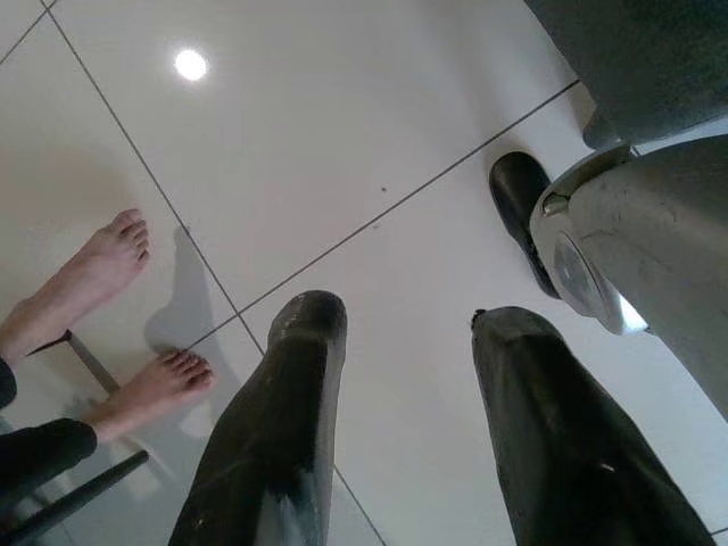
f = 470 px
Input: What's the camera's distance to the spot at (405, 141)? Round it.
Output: I'd estimate 25 in.
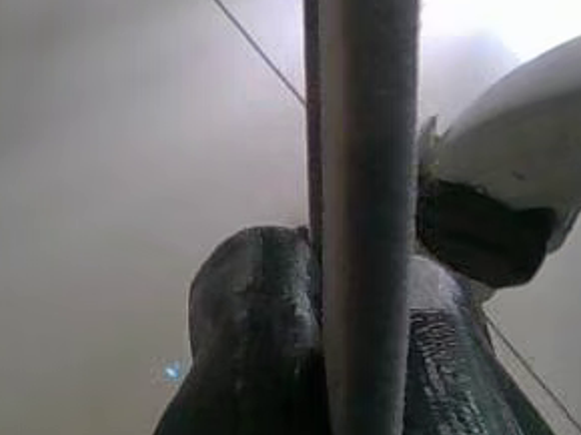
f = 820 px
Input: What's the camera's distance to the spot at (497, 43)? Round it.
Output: I'd estimate 37 in.
